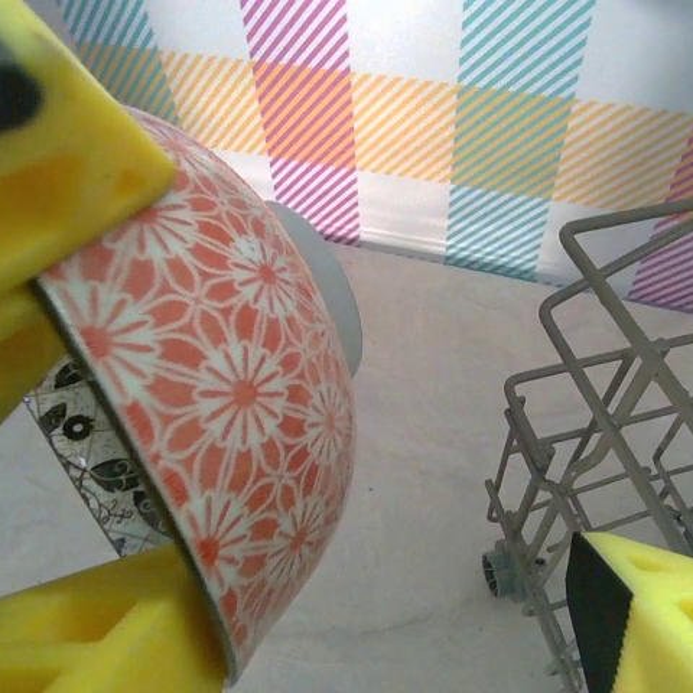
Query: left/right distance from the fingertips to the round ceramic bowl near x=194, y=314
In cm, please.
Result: 2.5 cm to the left
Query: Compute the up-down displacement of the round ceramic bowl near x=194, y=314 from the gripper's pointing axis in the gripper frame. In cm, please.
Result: 4.7 cm up
